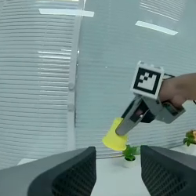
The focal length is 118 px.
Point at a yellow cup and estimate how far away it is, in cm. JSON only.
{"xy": [114, 136], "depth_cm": 30.1}
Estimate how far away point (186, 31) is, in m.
0.76
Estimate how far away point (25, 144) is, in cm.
46.7
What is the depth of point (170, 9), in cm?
72.9
